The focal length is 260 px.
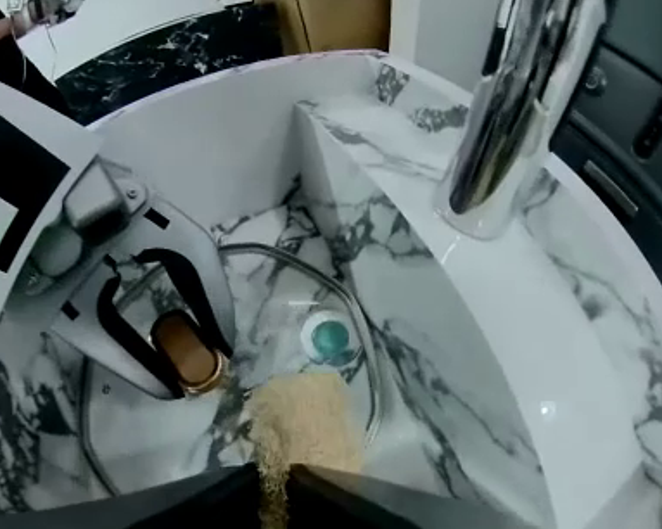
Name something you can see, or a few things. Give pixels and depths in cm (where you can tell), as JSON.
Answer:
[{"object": "knob", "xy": [178, 348], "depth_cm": 15.4}, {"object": "teal drain plug", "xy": [324, 344], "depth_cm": 24.5}, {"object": "chrome faucet", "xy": [510, 82]}, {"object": "lid", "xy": [272, 303], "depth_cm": 27.0}, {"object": "tan scrub sponge", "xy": [306, 414]}]

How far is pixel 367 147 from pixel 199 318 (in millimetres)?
182

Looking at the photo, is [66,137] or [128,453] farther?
[128,453]

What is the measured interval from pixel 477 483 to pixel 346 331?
0.171 m

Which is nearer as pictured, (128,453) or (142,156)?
(128,453)

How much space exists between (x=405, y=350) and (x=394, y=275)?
0.060 meters

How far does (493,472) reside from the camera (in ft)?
0.369

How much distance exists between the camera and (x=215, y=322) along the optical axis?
15.7cm

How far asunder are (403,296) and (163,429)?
24.0 cm

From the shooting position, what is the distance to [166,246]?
0.136m

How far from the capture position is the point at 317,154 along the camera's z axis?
266 mm

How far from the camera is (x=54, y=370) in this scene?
0.154m

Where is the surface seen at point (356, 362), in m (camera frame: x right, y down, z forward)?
(0.027, 0.091, 0.237)

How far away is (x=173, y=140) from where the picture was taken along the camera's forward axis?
0.240 m

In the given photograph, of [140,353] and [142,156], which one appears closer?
[140,353]

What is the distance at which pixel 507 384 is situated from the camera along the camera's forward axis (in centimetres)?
10.7

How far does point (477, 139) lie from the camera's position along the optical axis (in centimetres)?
13.1

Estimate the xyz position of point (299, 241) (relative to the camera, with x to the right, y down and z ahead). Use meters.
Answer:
(-0.038, -0.029, 0.329)
